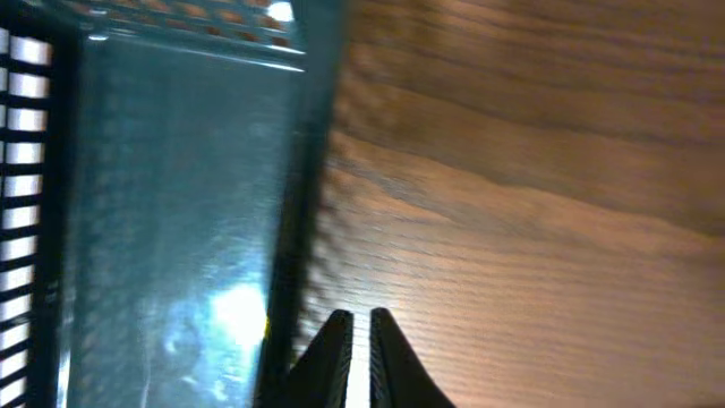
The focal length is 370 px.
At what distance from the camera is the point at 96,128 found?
0.157 m

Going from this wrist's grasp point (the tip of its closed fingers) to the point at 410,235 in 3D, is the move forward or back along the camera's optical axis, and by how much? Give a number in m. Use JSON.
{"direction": "forward", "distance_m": 0.065}

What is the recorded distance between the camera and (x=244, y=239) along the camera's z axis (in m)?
0.162

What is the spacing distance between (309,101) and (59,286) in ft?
0.449

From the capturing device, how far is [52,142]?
0.147 metres

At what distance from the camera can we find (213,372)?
0.170m

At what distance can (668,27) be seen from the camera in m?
0.146

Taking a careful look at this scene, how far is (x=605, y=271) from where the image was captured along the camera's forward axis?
15.9 cm

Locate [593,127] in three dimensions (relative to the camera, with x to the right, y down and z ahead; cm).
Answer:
(9.7, -3.1, 15.1)

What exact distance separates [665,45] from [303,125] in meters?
0.150

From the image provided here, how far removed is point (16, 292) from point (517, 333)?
0.688 ft

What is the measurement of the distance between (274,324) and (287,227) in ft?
0.150

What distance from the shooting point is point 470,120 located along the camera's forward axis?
0.502 feet

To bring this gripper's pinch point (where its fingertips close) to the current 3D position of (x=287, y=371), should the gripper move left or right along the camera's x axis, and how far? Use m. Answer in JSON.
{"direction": "left", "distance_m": 0.033}

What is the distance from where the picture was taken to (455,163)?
15.5 cm

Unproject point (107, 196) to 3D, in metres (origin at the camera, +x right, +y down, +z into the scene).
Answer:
(-0.111, -0.003, 0.161)

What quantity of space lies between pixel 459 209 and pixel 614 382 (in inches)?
4.22

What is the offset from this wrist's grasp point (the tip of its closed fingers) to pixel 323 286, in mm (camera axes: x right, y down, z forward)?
(-16, 3, 69)

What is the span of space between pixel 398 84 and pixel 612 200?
10.3cm

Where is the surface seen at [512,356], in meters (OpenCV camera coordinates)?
(0.069, 0.070, 0.165)

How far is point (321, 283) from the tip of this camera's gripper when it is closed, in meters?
0.071

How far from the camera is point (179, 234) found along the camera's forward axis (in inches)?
6.40
